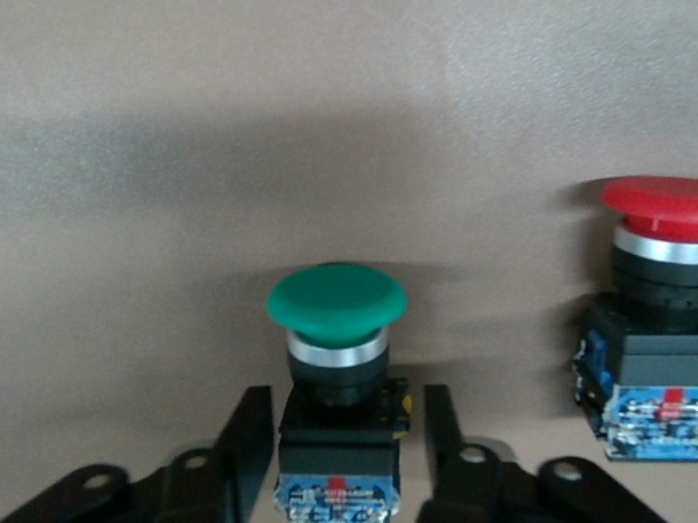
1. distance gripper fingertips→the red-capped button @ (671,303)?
My estimate: 3.9 in.
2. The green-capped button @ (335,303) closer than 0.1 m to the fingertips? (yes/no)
yes
